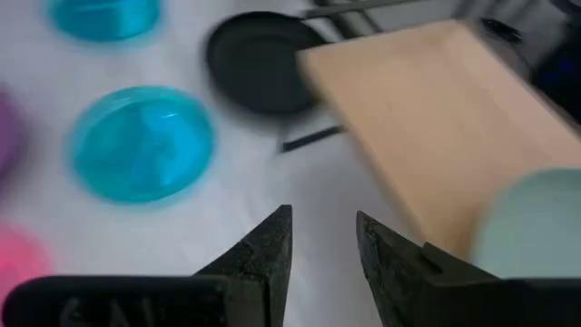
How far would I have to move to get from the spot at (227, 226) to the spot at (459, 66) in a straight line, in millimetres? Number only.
277
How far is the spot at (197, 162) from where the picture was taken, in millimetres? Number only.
339
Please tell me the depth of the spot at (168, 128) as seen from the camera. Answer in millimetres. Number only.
355
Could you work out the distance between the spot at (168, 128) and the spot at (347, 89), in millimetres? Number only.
228
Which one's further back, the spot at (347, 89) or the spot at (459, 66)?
spot at (459, 66)
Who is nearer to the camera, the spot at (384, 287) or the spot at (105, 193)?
spot at (384, 287)
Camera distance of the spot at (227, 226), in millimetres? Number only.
314
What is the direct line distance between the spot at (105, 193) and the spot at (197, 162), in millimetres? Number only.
96
